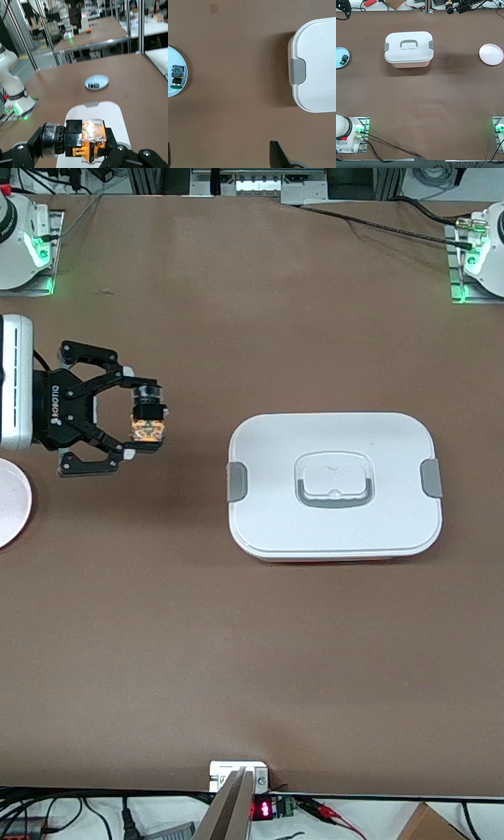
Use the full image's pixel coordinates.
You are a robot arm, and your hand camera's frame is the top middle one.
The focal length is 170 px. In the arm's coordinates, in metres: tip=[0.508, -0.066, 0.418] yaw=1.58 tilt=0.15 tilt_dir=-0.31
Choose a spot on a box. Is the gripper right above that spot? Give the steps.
Box: pixel (334, 62)
Where the gripper would land: (234, 70)
Offset right in the image ≈ 0.250 m
Offset up in the image ≈ 0.045 m
Image right, in the arm's axes = (cos(yaw), sin(yaw)) = (cos(1.58), sin(1.58)) = (-0.009, 1.000)
Image up, in the arm's axes = (-sin(yaw), cos(yaw)) = (-1.000, -0.009)
Move = offset right · image right + offset up · image up = 0.250 · (-0.009, 1.000) + 0.045 · (-1.000, -0.009) = (-0.047, 0.250) m
New position = tip + move = (0.508, -0.066) + (-0.047, 0.250) = (0.461, 0.184) m
Distance to move = √((-0.047)² + 0.250²) = 0.254 m
Lined up (within 0.02 m)? 0.254 ≥ 0.02, so no
